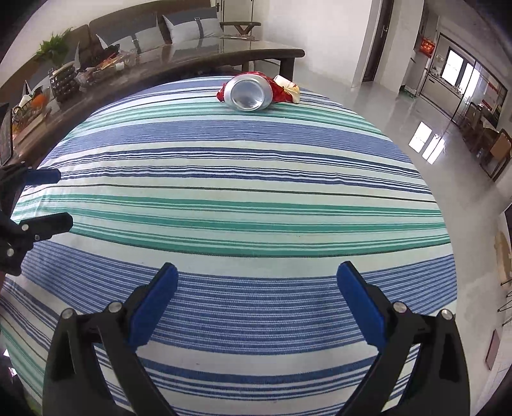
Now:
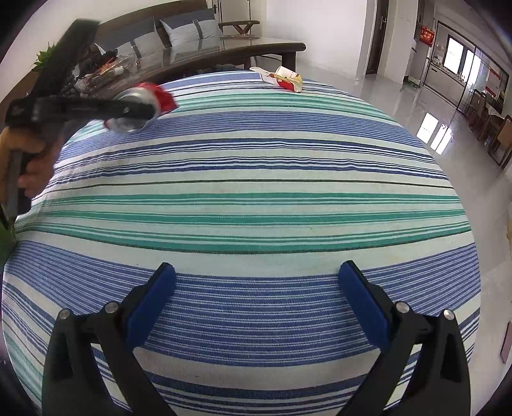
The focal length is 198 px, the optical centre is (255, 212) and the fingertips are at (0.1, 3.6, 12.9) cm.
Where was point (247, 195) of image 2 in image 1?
[244, 204]
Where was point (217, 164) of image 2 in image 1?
[216, 173]
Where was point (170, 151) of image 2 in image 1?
[171, 156]
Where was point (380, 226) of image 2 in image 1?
[361, 236]
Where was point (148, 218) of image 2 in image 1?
[151, 220]
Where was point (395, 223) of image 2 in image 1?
[375, 234]
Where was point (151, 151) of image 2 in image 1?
[153, 155]
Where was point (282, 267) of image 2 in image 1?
[273, 269]
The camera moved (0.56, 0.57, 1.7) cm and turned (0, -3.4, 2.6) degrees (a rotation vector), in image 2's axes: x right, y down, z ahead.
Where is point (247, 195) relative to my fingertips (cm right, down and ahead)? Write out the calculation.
Match in image 1: (244, 204)
Lens distortion: small
With the camera's turn undone = (244, 204) rotated by (0, 3.4, -2.6) degrees = (255, 204)
Disparity in y = 204 - 195 = 9 px, too small to triangulate
Depth ≈ 14.5 cm
Right of the camera = (x - centre x) * depth / focal length = (247 - 255) * 14.5 / 198 = -0.6 cm
Down from the camera = (y - centre y) * depth / focal length = (195 - 212) * 14.5 / 198 = -1.2 cm
Offset = (right, down, depth) - fingertips = (-0.6, -1.2, 14.5) - (0.1, 3.6, 12.9) = (-0.7, -4.8, 1.6) cm
If I closed now, would that point be between the fingertips? no
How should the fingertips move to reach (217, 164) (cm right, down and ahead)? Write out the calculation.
Match in image 1: (216, 173)
Lens distortion: small
With the camera's turn undone = (216, 173) rotated by (0, 3.4, -2.6) degrees = (226, 175)
Disparity in y = 175 - 164 = 11 px
Pixels from centre = 175 - 212 = -37 px
Depth = (focal length * move down - pixels from centre * move ahead) / disparity = (198 * 0.57 - (-37) * 1.7) / 11 = (112.86 - (-62.9)) / 11 = 175.76 / 11 = 16.0 cm
Right of the camera ≈ -3.2 cm
Down from the camera ≈ -4.0 cm
Offset = (right, down, depth) - fingertips = (-3.2, -4.0, 16.0) - (0.1, 3.6, 12.9) = (-3.3, -7.6, 3.1) cm
If I closed now, would that point be between the fingertips? no
